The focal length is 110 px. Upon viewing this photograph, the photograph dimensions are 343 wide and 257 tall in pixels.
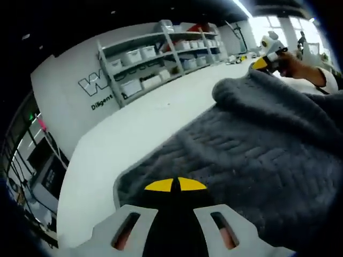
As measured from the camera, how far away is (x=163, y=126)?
0.277m

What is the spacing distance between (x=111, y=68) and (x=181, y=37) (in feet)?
7.318

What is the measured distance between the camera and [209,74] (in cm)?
68.6

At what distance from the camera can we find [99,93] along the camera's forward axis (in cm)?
197.5

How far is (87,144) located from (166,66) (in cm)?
297.6

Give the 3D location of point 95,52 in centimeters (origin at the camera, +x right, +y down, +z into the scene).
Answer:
(-175.9, -171.0, 164.9)

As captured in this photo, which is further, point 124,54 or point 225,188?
point 124,54

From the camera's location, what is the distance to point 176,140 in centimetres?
20.2

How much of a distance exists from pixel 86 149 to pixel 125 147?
286mm

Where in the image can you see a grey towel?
[251,160]

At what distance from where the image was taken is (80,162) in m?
0.299

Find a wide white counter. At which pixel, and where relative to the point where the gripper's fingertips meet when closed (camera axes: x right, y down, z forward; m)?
(134,128), offset (-0.123, -0.051, 0.223)

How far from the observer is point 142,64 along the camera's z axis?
7.877ft

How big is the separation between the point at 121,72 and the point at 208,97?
2.508 m

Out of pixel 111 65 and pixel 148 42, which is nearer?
pixel 111 65

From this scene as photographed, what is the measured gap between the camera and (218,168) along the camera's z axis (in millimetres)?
115

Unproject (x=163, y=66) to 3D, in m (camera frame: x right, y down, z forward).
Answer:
(-0.270, -1.698, 2.764)

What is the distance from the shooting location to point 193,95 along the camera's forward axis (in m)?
0.398

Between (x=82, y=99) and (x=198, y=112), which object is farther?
(x=82, y=99)

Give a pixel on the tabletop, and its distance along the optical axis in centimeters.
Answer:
(145, 123), 34.4 centimeters
